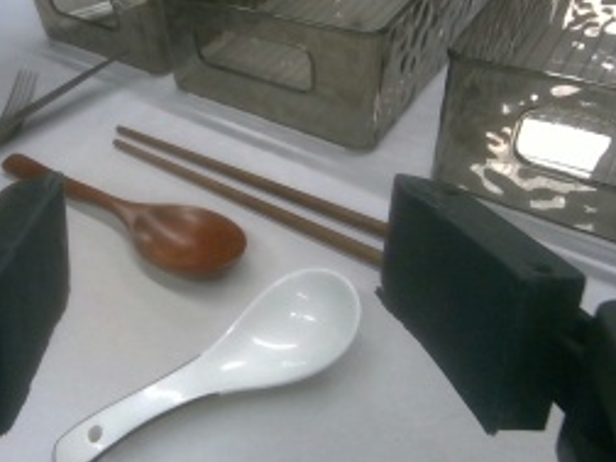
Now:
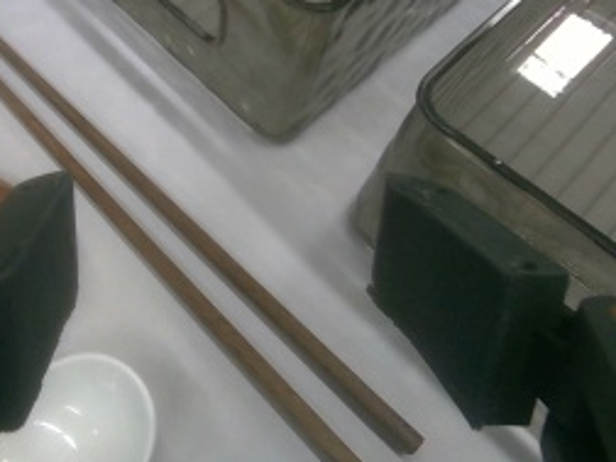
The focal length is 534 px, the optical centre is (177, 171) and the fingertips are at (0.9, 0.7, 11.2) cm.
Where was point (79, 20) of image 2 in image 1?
[202, 119]
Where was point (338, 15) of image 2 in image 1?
[386, 38]
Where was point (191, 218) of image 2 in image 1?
[326, 204]
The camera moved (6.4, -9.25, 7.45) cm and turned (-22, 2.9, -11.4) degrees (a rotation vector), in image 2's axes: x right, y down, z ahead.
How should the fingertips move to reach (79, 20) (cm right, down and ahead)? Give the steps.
Match in image 1: (202, 119)
Lens distortion: small
Corrected for the turn = (202, 119) rotated by (22, -2.9, 11.4) degrees = (209, -102)
Shift in x = 209 - 79 = 130 px
Pixels from centre = 209 - 177 = 32 px
Depth = (focal length * move right - pixels from centre * move ahead) / shift = (534 * 6.4 - 32 * 7.45) / 130 = (3417.6 - 238.4) / 130 = 3179.2 / 130 = 24.5 cm
Right of the camera = (x - centre x) * depth / focal length = (79 - 177) * 24.5 / 534 = -4.5 cm
Down from the camera = (y - centre y) * depth / focal length = (20 - 171) * 24.5 / 534 = -6.9 cm
From the fingertips = (right, down, depth) - fingertips = (-4.5, -6.9, 24.5) - (0.9, 0.7, 11.2) = (-5.4, -7.6, 13.3) cm
Between the fingers? no
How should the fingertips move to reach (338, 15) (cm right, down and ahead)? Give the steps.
Match in image 1: (386, 38)
Lens distortion: small
Corrected for the turn = (386, 38) rotated by (22, -2.9, 11.4) degrees = (437, -156)
Shift in y = -156 - 15 = -171 px
Pixels from centre = -156 - 171 = -327 px
Depth = (focal length * move down - pixels from centre * move ahead) / shift = (534 * (-9.25) - (-327) * 7.45) / (-171) = (-4939.5 - (-2436.15)) / (-171) = -2503.35 / (-171) = 14.6 cm
Right of the camera = (x - centre x) * depth / focal length = (338 - 177) * 14.6 / 534 = 4.4 cm
Down from the camera = (y - centre y) * depth / focal length = (15 - 171) * 14.6 / 534 = -4.3 cm
From the fingertips = (right, down, depth) - fingertips = (4.4, -4.3, 14.6) - (0.9, 0.7, 11.2) = (3.5, -5.0, 3.4) cm
Between the fingers? no
